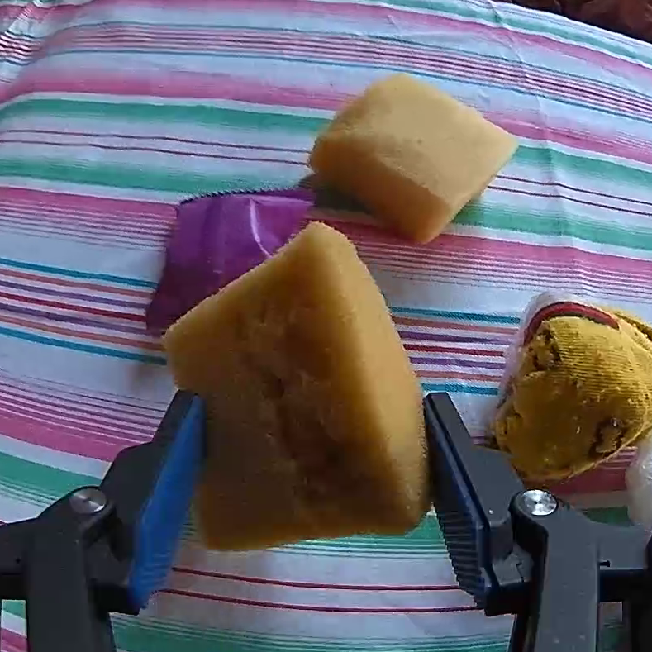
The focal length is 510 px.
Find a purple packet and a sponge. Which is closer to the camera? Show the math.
Purple packet: pixel (222, 237), depth ≈ 16.4 cm
Sponge: pixel (296, 360), depth ≈ 10.8 cm
Comparison: 10.8 < 16.4
Closer: sponge
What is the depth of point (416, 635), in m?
0.128
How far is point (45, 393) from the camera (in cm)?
16.4
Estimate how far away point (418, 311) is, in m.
0.192
